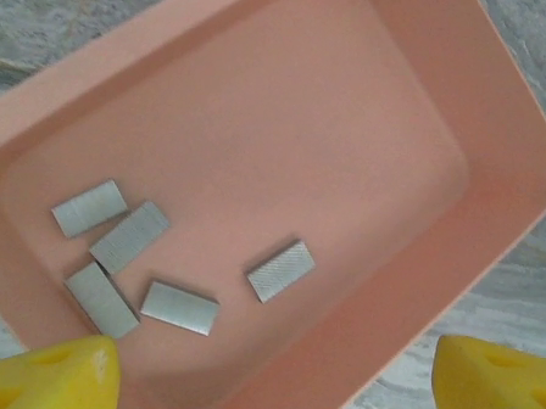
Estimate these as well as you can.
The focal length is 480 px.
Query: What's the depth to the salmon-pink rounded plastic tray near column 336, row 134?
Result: ~0.198 m
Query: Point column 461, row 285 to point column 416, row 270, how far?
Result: ~0.023 m
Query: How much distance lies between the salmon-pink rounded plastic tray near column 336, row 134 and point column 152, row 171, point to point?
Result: ~0.076 m
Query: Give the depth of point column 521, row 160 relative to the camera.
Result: ~0.191 m
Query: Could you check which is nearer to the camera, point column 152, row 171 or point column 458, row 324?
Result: point column 152, row 171
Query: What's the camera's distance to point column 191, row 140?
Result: ~0.180 m
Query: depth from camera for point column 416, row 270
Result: ~0.183 m
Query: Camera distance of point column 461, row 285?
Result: ~0.162 m
